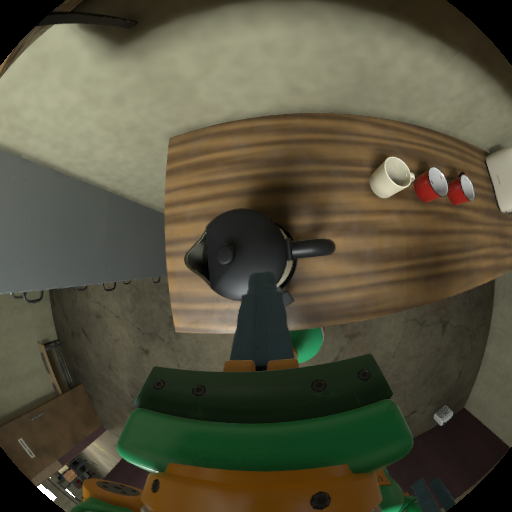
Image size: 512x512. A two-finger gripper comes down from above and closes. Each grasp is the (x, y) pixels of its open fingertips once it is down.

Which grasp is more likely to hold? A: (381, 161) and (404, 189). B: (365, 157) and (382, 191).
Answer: A

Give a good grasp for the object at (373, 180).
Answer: [[380, 161], [403, 191]]

